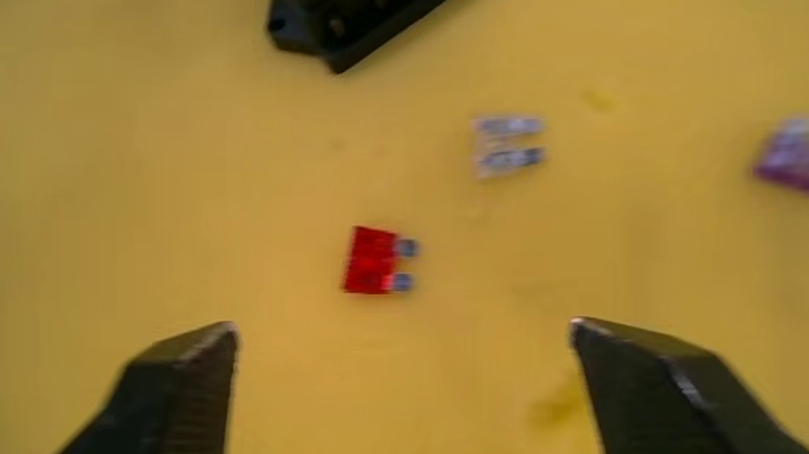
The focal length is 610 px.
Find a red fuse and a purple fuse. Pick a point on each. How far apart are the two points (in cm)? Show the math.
Red fuse: at (371, 274), depth ≈ 16.6 cm
Purple fuse: at (787, 149), depth ≈ 14.5 cm
Offset in the image plane ≈ 10.4 cm
Depth offset = 16.6 - 14.5 = 2.1 cm
Total distance = sqrt(offset in the image plane^2 + depth offset^2) = sqrt(10.4^2 + 2.1^2) = 10.6 cm
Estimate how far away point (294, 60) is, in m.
0.205
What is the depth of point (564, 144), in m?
0.167
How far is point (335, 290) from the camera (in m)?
0.173
